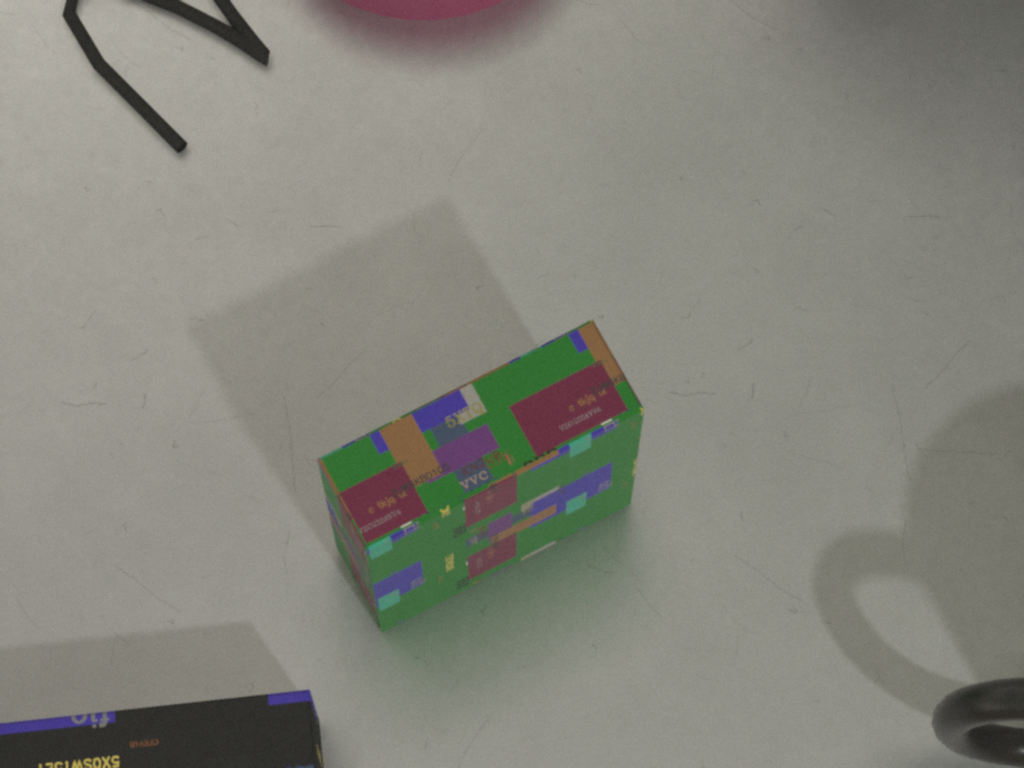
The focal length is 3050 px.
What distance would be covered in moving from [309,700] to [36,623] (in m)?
0.089

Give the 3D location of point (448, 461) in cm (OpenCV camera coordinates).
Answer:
(-1.5, 1.8, 71.7)

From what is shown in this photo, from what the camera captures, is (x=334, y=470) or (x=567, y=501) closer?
(x=334, y=470)

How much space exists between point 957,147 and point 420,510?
0.689ft

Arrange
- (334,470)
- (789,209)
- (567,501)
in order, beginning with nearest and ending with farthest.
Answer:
1. (334,470)
2. (567,501)
3. (789,209)

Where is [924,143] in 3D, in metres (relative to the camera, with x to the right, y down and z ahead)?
(0.113, -0.066, 0.835)

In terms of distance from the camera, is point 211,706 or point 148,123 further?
point 148,123

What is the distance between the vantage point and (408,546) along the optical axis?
726mm

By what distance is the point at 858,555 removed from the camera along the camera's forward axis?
0.801 metres

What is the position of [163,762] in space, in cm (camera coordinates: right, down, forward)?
(-8.5, 9.2, 74.3)

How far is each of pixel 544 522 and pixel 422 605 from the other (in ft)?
0.135

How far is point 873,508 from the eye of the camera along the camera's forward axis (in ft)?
2.639

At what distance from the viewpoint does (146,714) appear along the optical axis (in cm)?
74.6

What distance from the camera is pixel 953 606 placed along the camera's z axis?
79.6cm

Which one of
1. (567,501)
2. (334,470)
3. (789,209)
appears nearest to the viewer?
(334,470)

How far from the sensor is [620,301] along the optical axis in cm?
82.2

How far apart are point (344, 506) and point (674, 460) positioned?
0.125 metres

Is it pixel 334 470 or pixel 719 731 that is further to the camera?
pixel 719 731

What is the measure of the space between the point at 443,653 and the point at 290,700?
2.31 inches

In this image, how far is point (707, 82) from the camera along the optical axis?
84.1 centimetres

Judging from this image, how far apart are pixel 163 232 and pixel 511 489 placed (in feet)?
0.502

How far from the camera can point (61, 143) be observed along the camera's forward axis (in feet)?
2.740

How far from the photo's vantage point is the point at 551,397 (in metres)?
0.722
